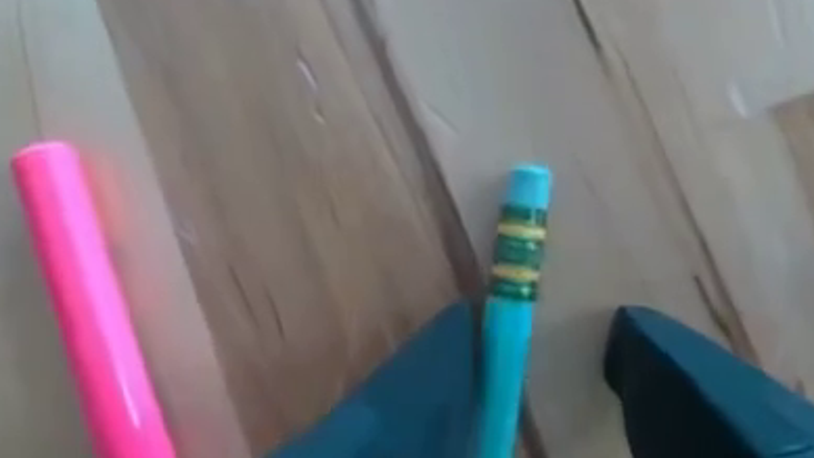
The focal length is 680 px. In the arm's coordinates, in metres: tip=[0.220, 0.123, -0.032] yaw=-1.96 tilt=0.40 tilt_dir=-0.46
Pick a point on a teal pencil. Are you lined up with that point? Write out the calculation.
Teal pencil: at (519, 243)
Going straight down, the gripper lands at: (536, 330)
Gap right in the image: about -0.004 m
Gap up in the image: about 0.015 m
Image right, in the arm's axes = (cos(yaw), sin(yaw)) = (cos(-1.96), sin(-1.96)) = (-0.379, -0.925)
Image up, in the arm's axes = (-sin(yaw), cos(yaw)) = (0.925, -0.379)
Move = gap right * image right + gap up * image up = -0.004 * (-0.379, -0.925) + 0.015 * (0.925, -0.379) = (0.015, -0.002) m
New position = tip + move = (0.220, 0.123) + (0.015, -0.002) = (0.235, 0.121) m
Distance to move = sqrt(0.015^2 + (-0.002)^2) = 0.015 m
Lined up (within 0.02 m)? 0.015 < 0.02, so yes
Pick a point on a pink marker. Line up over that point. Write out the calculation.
Pink marker: at (88, 316)
Going straight down, the gripper lands at: (536, 330)
Gap right in the image: about -0.062 m
Gap up in the image: about 0.004 m
Image right, in the arm's axes = (cos(yaw), sin(yaw)) = (cos(-1.96), sin(-1.96)) = (-0.379, -0.925)
Image up, in the arm's axes = (-sin(yaw), cos(yaw)) = (0.925, -0.379)
Move = gap right * image right + gap up * image up = -0.062 * (-0.379, -0.925) + 0.004 * (0.925, -0.379) = (0.027, 0.056) m
New position = tip + move = (0.220, 0.123) + (0.027, 0.056) = (0.247, 0.179) m
Distance to move = sqrt(0.027^2 + 0.056^2) = 0.062 m
Lined up before moving (within 0.02 m)? 0.062 >= 0.02, so no
